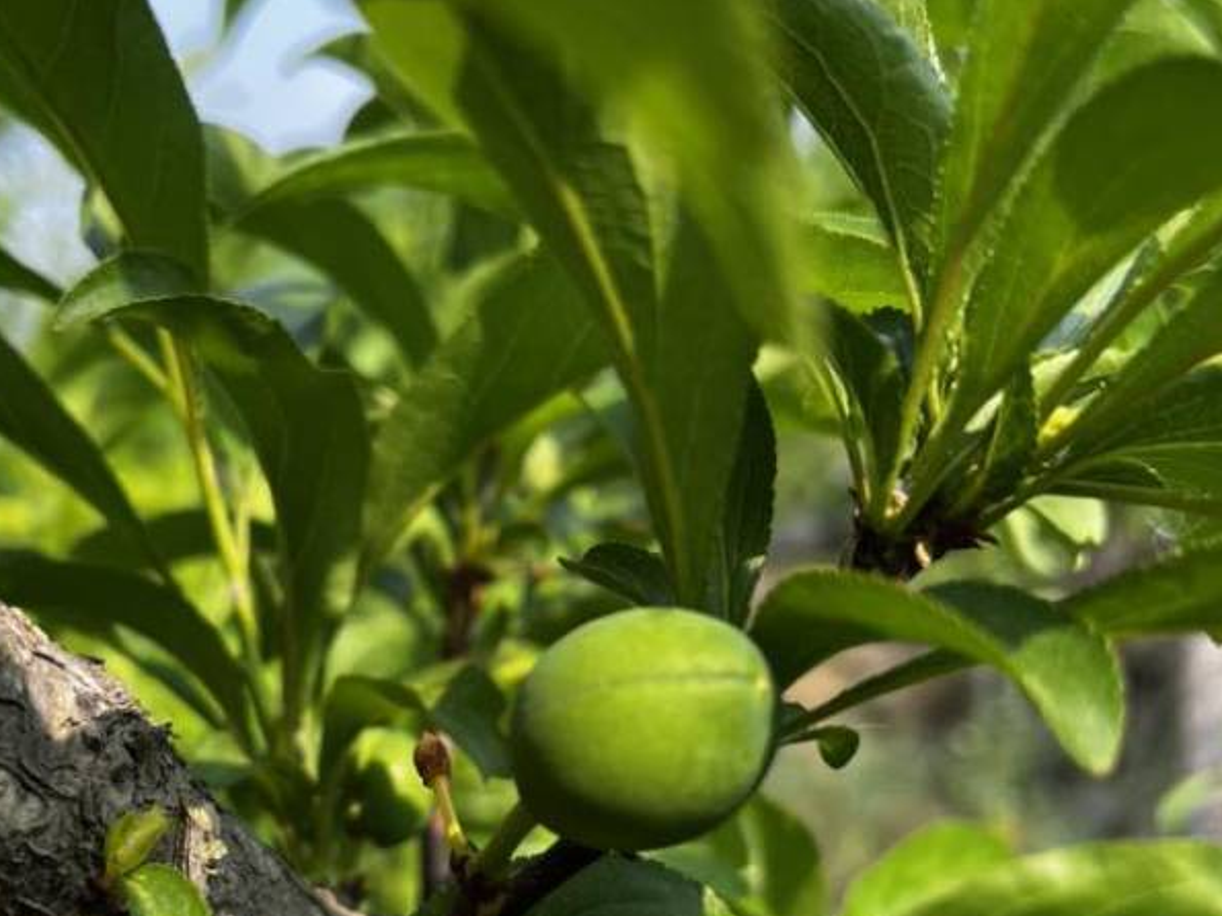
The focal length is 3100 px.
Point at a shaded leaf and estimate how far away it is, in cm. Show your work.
Location: (958, 633)
Opposite edges: (773, 592), (1120, 689)
Apparent span = √((1120 − 773)² + (689 − 592)²) = 360 px
True span ≈ 3.4 cm
Distance = focal length × true span ÷ apparent span = 3100 × 3.4 ÷ 360 = 29.3 cm
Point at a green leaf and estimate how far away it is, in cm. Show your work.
Location: (629, 300)
Opposite edges: (485, 25), (730, 608)
Apparent span = √((730 − 485)² + (608 − 25)²) = 632 px
True span ≈ 6.1 cm
Distance = focal length × true span ÷ apparent span = 3100 × 6.1 ÷ 632 = 29.9 cm
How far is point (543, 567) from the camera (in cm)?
54.7
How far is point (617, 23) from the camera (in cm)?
19.6
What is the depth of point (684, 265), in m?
0.294
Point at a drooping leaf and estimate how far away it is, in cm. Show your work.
Location: (292, 454)
Opposite edges: (243, 307), (304, 678)
Apparent span = √((304 − 243)² + (678 − 307)²) = 376 px
True span ≈ 4.9 cm
Distance = focal length × true span ÷ apparent span = 3100 × 4.9 ÷ 376 = 40.4 cm
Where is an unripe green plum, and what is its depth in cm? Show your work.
Location: (641, 730)
Opposite edges: (518, 787), (767, 670)
Apparent span = √((767 − 518)² + (787 − 670)²) = 275 px
True span ≈ 2.6 cm
Distance = focal length × true span ÷ apparent span = 3100 × 2.6 ÷ 275 = 29.3 cm
